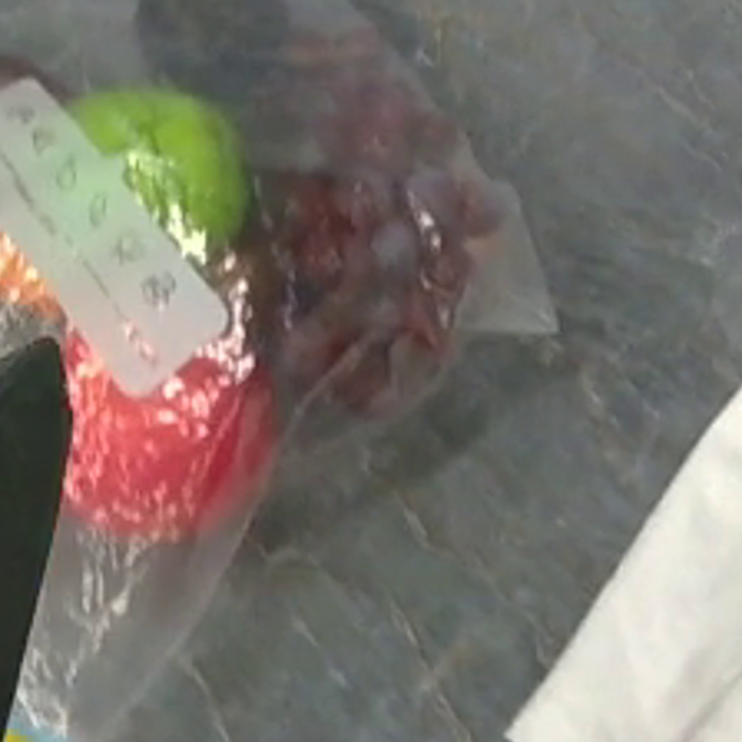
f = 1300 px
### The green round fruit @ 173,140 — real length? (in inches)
2.4 inches

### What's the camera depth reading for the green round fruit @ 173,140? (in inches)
16.1 inches

